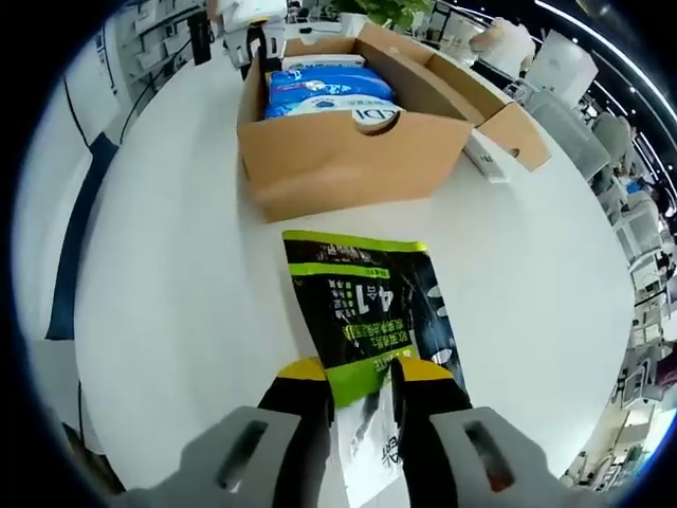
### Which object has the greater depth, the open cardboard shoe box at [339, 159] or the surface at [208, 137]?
surface at [208, 137]

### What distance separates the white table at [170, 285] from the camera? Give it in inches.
5.0

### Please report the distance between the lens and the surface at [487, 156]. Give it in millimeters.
262

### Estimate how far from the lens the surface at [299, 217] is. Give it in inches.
6.9

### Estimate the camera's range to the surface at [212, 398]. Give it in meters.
0.105

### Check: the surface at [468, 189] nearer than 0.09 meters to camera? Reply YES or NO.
NO

